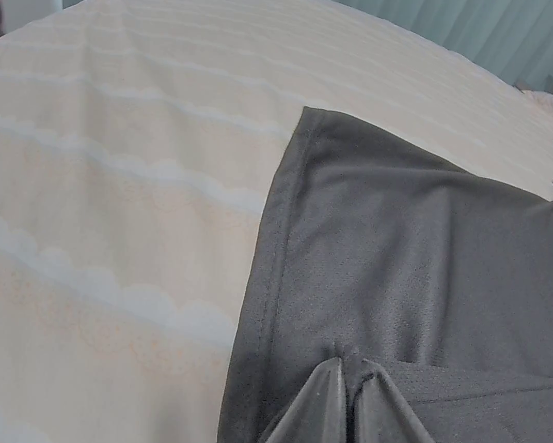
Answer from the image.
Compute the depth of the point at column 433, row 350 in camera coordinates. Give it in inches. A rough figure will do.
4in

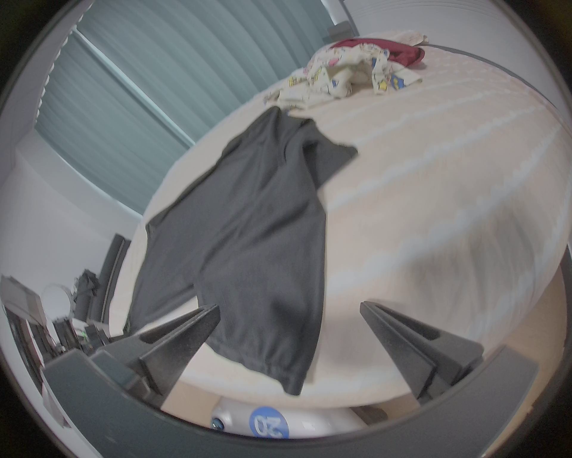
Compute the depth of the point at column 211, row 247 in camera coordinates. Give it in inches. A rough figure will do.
8in

